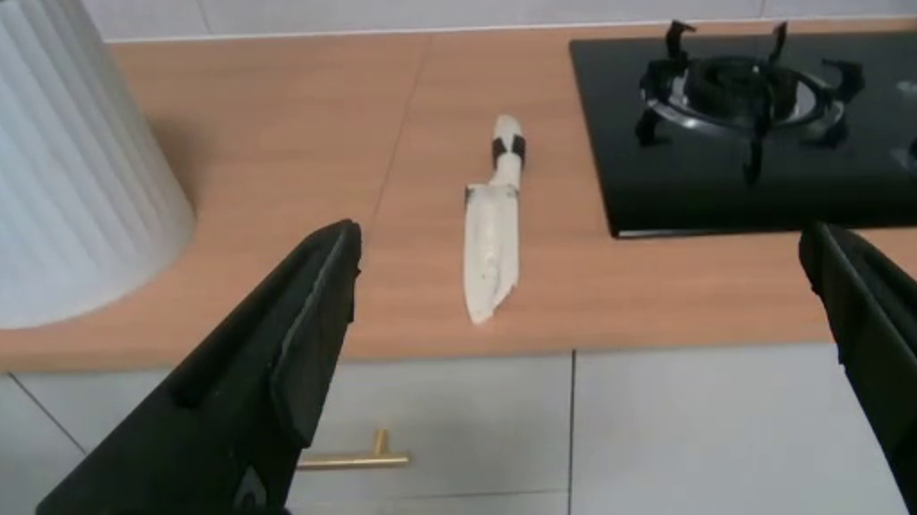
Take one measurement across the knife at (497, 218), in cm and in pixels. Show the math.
Real size ≈ 4.2 cm
Edge pixels: (466, 217), (519, 220)
Size in pixels = √((519 − 466)² + (220 − 217)²) = 53 px
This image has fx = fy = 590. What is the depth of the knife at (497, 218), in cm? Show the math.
Depth = focal length × real size ÷ size in pixels = 590 × 4.2 ÷ 53 = 46.8 cm
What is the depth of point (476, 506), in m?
0.580
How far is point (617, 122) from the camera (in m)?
0.572
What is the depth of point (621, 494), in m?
0.568
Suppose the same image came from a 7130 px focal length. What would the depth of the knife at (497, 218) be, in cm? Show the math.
Depth = focal length × real size ÷ size in pixels = 7130 × 4.2 ÷ 53 = 565.0 cm
